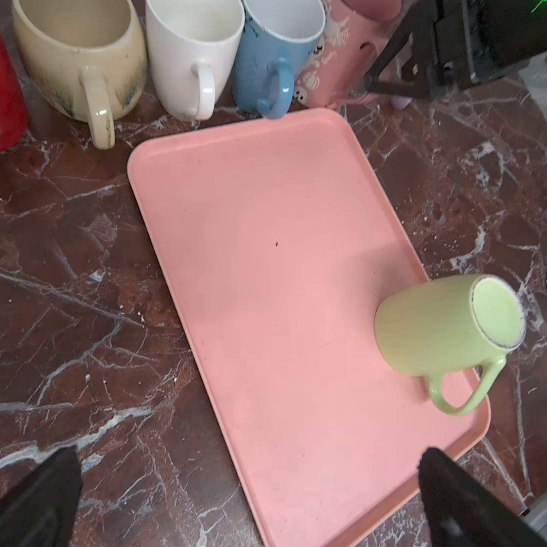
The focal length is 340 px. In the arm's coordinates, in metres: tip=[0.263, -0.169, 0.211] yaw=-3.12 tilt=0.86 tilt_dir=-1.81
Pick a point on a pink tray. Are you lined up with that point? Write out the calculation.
Pink tray: pixel (269, 289)
Where the gripper would land, going straight down: (181, 433)
Error right in the picture ≈ 0.077 m
Error up in the picture ≈ 0.119 m
Picture right, in the arm's axes = (cos(yaw), sin(yaw)) = (cos(-3.12), sin(-3.12)) = (-1.000, -0.022)
Picture up, in the arm's axes = (-sin(yaw), cos(yaw)) = (0.022, -1.000)
Move = error right * picture right + error up * picture up = 0.077 * (-1.000, -0.022) + 0.119 * (0.022, -1.000) = (-0.074, -0.121) m
Goal = tip + move = (0.263, -0.169) + (-0.074, -0.121) = (0.189, -0.290) m
Distance to move = sqrt((-0.074)^2 + (-0.121)^2) = 0.142 m
Lined up (within 0.02 m)? 0.142 >= 0.02, so no
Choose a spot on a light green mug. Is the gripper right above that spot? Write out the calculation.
Light green mug: pixel (447, 326)
Where the gripper would land, going straight down: (181, 433)
Error right in the picture ≈ 0.204 m
Error up in the picture ≈ 0.074 m
Picture right, in the arm's axes = (cos(yaw), sin(yaw)) = (cos(-3.12), sin(-3.12)) = (-1.000, -0.022)
Picture up, in the arm's axes = (-sin(yaw), cos(yaw)) = (0.022, -1.000)
Move = error right * picture right + error up * picture up = 0.204 * (-1.000, -0.022) + 0.074 * (0.022, -1.000) = (-0.202, -0.078) m
Goal = tip + move = (0.263, -0.169) + (-0.202, -0.078) = (0.061, -0.247) m
Distance to move = sqrt((-0.202)^2 + (-0.078)^2) = 0.217 m
Lined up (within 0.02 m)? 0.217 >= 0.02, so no
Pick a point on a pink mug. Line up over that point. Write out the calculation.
Pink mug: pixel (351, 28)
Where the gripper would land, going straight down: (181, 433)
Error right in the picture ≈ 0.128 m
Error up in the picture ≈ 0.333 m
Picture right, in the arm's axes = (cos(yaw), sin(yaw)) = (cos(-3.12), sin(-3.12)) = (-1.000, -0.022)
Picture up, in the arm's axes = (-sin(yaw), cos(yaw)) = (0.022, -1.000)
Move = error right * picture right + error up * picture up = 0.128 * (-1.000, -0.022) + 0.333 * (0.022, -1.000) = (-0.121, -0.336) m
Goal = tip + move = (0.263, -0.169) + (-0.121, -0.336) = (0.142, -0.505) m
Distance to move = sqrt((-0.121)^2 + (-0.336)^2) = 0.357 m
Lined up already (within 0.02 m)? 0.357 >= 0.02, so no
